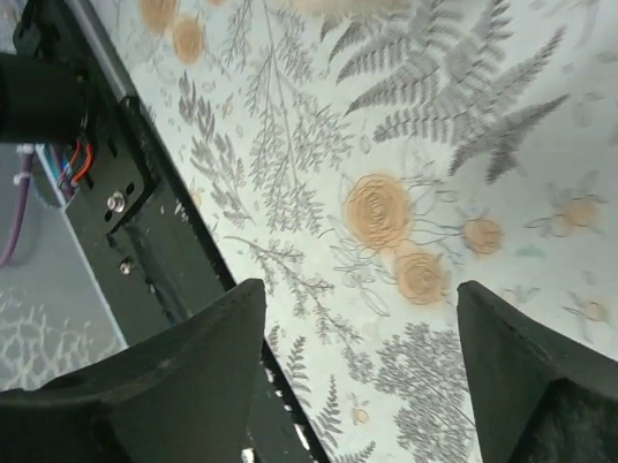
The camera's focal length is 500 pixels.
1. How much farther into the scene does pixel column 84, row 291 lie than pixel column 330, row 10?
The camera's distance to pixel column 84, row 291 is greater than its distance to pixel column 330, row 10 by 17.2 cm.
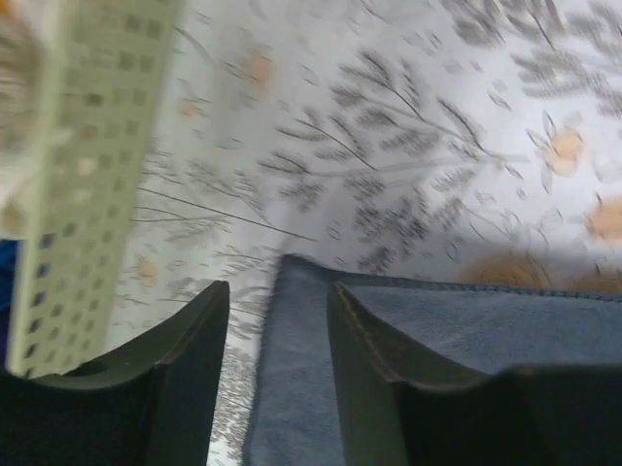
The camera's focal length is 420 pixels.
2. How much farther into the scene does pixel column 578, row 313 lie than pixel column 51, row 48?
The camera's distance to pixel column 578, row 313 is greater than its distance to pixel column 51, row 48 by 7.2 cm.
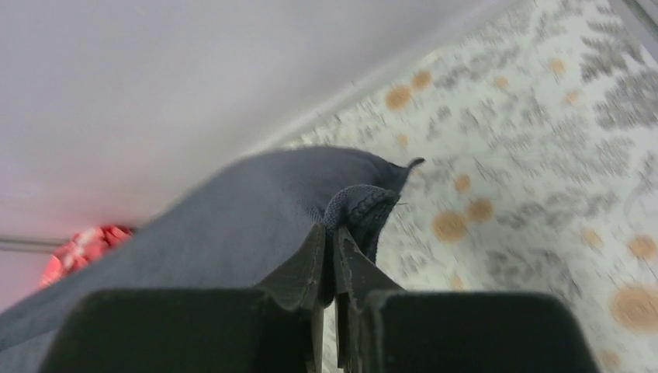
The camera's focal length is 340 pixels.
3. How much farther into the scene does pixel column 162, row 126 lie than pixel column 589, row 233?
The camera's distance to pixel column 162, row 126 is greater than its distance to pixel column 589, row 233 by 19.9 cm.
